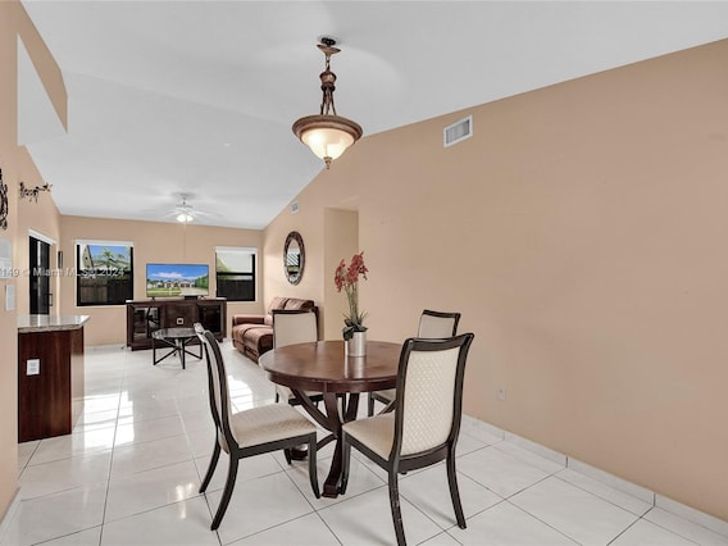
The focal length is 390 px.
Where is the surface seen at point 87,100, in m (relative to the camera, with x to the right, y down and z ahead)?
(-2.56, -1.60, 3.62)

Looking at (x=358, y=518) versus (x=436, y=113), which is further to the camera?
(x=436, y=113)

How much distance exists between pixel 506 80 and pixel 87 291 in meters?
7.55

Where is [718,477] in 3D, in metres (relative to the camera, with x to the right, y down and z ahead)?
(1.83, 1.05, 1.95)

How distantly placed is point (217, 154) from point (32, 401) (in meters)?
3.20

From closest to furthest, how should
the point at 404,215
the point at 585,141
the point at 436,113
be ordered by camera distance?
1. the point at 585,141
2. the point at 436,113
3. the point at 404,215

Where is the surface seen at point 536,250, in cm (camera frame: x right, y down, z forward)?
(127, -16, 281)

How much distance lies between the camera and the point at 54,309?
6245mm

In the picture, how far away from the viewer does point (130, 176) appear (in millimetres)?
5383

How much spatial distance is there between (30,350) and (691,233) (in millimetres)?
4538

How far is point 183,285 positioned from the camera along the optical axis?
25.2 feet

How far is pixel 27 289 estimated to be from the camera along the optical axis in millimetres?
4840

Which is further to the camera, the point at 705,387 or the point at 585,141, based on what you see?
the point at 585,141

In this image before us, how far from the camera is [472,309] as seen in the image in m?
3.32

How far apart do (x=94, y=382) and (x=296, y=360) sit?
149 inches

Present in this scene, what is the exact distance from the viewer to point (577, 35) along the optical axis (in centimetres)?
210

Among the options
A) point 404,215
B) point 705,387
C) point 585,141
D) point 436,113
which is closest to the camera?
point 705,387

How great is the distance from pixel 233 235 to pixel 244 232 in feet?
0.74

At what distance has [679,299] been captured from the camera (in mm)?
2085

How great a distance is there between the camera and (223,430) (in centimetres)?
206

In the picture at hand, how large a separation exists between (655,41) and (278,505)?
3.27 meters

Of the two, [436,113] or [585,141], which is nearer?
[585,141]

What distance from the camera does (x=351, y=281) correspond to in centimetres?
243
